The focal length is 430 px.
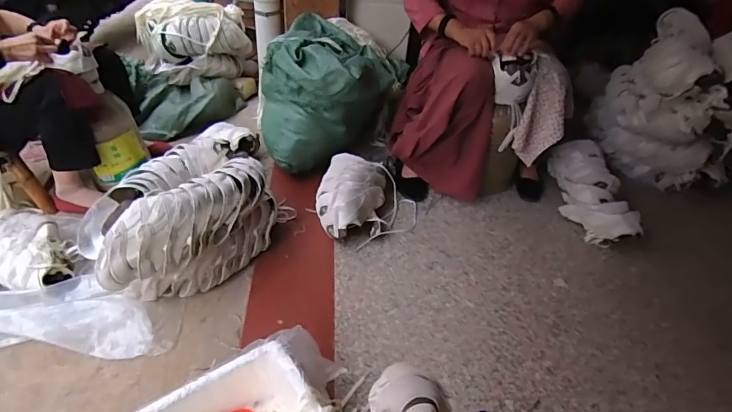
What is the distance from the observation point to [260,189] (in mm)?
1121

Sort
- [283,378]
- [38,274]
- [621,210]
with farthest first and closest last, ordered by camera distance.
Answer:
[621,210] > [38,274] > [283,378]

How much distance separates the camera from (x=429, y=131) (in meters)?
1.286

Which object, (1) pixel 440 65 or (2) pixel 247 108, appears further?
(2) pixel 247 108

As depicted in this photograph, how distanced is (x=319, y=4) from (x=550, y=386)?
1539 millimetres

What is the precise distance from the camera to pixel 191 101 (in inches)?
68.48

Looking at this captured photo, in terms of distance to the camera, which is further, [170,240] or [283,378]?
[170,240]

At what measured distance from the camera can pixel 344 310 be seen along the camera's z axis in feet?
3.482

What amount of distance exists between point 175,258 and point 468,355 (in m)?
0.703

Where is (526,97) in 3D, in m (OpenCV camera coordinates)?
(0.471, -0.316, 1.254)

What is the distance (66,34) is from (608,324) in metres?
1.709

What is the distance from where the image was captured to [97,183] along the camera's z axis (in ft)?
4.489

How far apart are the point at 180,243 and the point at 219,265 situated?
140mm

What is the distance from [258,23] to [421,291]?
1364mm

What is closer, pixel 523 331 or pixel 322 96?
pixel 523 331

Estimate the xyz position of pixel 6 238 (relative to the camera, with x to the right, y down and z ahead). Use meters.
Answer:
(-0.902, 0.081, 1.076)

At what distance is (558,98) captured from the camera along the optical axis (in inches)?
48.05

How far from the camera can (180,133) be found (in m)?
1.695

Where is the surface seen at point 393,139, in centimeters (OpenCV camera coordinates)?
(8.9, -21.6, 139.3)

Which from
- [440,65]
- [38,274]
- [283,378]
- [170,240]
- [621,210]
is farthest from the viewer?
[440,65]

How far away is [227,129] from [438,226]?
2.611 ft

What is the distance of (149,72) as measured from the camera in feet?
6.019

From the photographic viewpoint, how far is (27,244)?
1071 millimetres
